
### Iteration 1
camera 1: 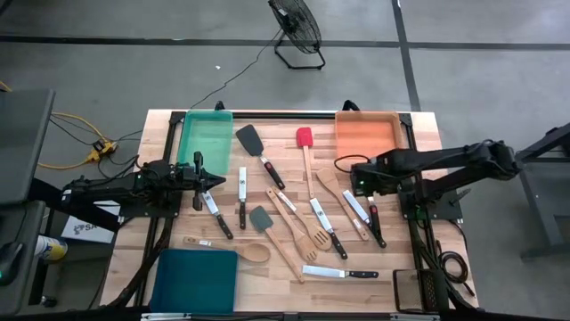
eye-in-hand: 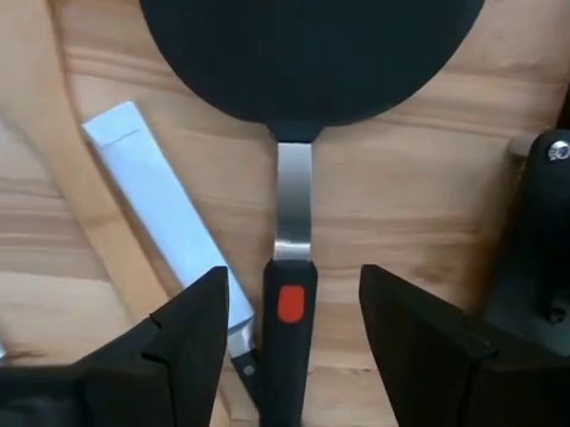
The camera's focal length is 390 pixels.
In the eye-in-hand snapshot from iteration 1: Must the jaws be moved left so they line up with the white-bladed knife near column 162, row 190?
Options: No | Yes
Yes
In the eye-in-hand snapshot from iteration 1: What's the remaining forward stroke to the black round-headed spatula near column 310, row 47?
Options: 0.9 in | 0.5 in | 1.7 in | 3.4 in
3.4 in

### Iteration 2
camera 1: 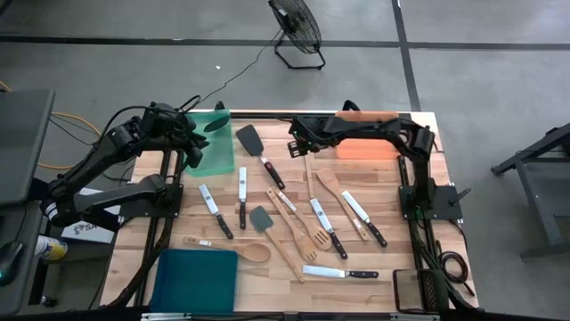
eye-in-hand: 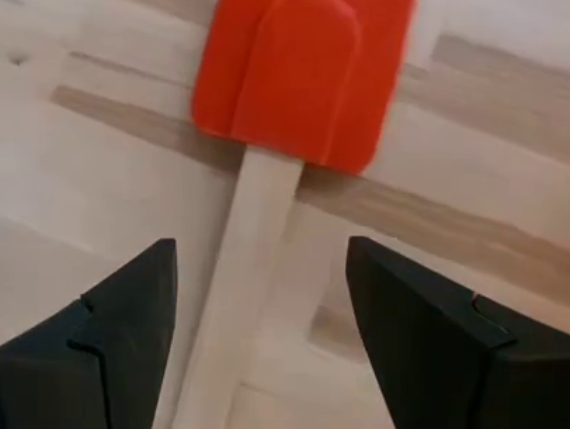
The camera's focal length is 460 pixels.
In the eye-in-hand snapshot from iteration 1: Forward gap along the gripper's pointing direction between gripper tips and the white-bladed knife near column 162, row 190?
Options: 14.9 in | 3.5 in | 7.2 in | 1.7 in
3.5 in
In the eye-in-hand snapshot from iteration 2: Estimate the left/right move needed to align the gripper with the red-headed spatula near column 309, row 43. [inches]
Right 0.6 in.
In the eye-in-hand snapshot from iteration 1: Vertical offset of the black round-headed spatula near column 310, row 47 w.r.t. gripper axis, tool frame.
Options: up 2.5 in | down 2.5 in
up 2.5 in
